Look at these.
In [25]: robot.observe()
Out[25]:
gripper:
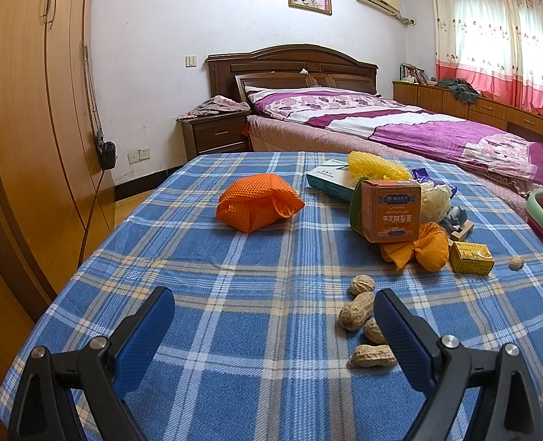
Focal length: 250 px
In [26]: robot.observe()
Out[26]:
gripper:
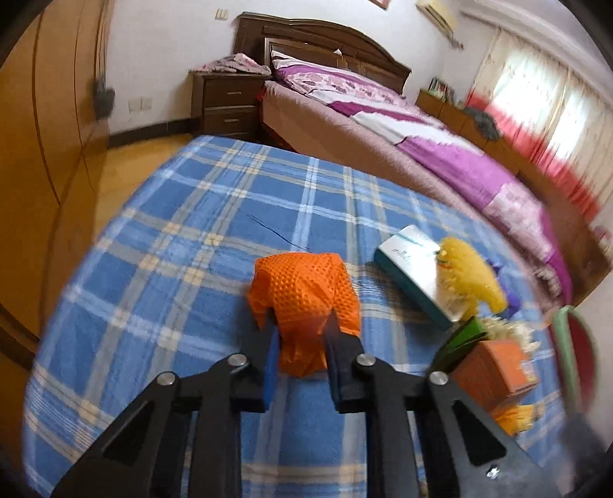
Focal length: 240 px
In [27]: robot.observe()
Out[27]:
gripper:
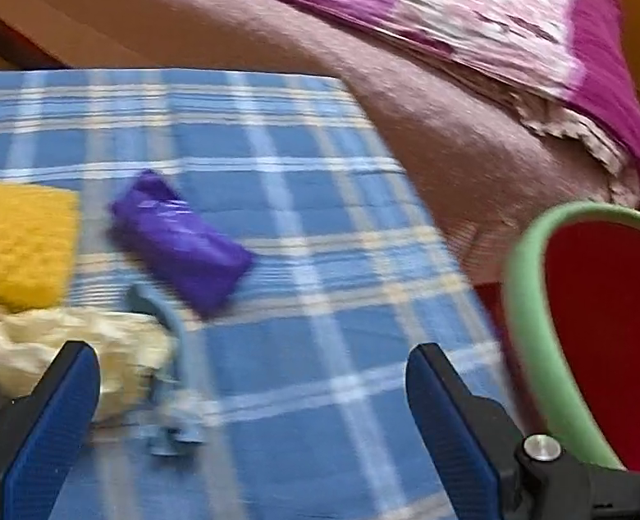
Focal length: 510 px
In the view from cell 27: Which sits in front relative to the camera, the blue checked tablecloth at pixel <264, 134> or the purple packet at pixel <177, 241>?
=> Of the purple packet at pixel <177, 241> and the blue checked tablecloth at pixel <264, 134>, the one nearer the lens is the purple packet.
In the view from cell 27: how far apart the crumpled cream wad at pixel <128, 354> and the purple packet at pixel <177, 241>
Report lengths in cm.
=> Straight-line distance, the crumpled cream wad at pixel <128, 354> to the purple packet at pixel <177, 241>: 7.3 centimeters.
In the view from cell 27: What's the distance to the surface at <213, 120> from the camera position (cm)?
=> The picture puts the surface at <213, 120> at a depth of 32.4 centimeters.
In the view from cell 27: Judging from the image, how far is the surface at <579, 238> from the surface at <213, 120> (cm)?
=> The straight-line distance between the surface at <579, 238> and the surface at <213, 120> is 28.1 centimeters.
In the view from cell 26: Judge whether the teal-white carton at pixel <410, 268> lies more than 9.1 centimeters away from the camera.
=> yes
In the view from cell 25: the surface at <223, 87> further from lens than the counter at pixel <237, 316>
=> yes
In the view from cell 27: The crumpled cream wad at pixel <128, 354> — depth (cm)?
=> Seen from the camera, the crumpled cream wad at pixel <128, 354> lies at a depth of 16.6 centimeters.
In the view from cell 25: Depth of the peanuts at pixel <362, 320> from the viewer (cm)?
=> The peanuts at pixel <362, 320> have a depth from the camera of 14.1 centimeters.
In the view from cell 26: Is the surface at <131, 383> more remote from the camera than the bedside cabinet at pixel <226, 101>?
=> no
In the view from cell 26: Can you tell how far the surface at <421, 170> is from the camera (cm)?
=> The depth of the surface at <421, 170> is 75.6 centimeters.
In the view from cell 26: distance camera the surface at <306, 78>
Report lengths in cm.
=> Measured from the camera, the surface at <306, 78> is 127.6 centimeters away.
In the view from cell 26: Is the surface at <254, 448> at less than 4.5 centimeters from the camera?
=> no
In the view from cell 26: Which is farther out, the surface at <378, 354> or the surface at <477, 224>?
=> From the camera's viewpoint, the farther of the surface at <378, 354> and the surface at <477, 224> is the surface at <477, 224>.
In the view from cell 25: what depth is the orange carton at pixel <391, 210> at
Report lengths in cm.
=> The orange carton at pixel <391, 210> sits 18.5 centimeters from the camera.
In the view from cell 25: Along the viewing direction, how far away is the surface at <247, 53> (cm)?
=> The z-distance from the camera to the surface at <247, 53> is 176.5 centimeters.
